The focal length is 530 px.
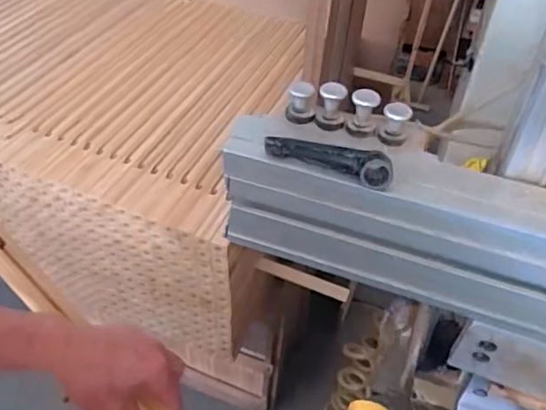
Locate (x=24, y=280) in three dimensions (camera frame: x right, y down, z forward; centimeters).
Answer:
(-25.0, 7.6, 53.0)

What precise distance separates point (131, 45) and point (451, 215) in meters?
0.914

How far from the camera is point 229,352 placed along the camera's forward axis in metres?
0.913

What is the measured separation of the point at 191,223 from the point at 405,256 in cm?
37.1

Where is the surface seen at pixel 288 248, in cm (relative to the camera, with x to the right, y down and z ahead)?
(1.3, 3.6, 43.6)

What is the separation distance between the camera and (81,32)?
1.123 metres

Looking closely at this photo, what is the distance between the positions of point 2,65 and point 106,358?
79.6 cm

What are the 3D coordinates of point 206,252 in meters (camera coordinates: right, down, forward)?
(-0.090, 0.064, 0.711)

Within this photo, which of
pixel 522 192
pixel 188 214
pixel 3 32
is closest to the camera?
pixel 522 192

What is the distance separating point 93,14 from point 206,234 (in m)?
0.738

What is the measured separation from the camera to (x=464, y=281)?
0.388 meters

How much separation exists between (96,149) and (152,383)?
0.465m

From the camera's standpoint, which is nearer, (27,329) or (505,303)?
(505,303)

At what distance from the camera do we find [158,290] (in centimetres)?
86.1

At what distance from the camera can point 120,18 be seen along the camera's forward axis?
1176 millimetres

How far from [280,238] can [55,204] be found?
0.502 metres

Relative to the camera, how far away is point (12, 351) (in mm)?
430

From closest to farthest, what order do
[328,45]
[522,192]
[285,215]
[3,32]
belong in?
1. [522,192]
2. [285,215]
3. [328,45]
4. [3,32]

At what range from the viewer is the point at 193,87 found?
3.255 ft

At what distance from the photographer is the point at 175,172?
2.570 feet

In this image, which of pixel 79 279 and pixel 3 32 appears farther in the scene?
pixel 3 32

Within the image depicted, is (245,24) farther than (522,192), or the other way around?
(245,24)

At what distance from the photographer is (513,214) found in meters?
0.349
